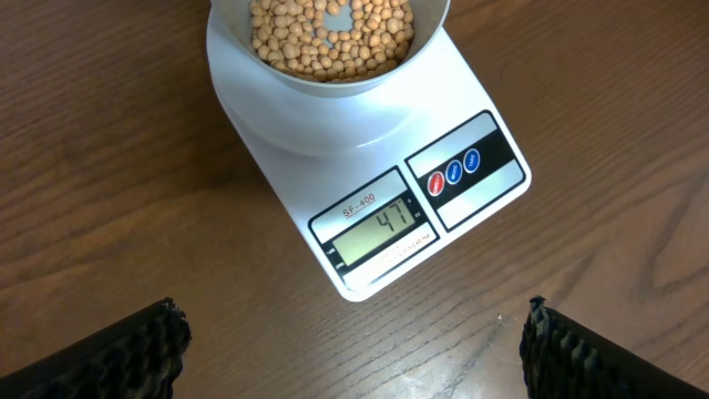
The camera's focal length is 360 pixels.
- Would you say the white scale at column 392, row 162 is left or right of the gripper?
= right
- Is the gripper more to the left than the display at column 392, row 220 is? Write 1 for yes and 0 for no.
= 1
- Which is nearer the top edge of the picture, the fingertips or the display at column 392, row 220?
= the display at column 392, row 220
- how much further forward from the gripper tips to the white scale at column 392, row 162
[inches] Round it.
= 6
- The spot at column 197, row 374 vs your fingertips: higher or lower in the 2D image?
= lower
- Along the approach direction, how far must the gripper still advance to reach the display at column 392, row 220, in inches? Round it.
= 5
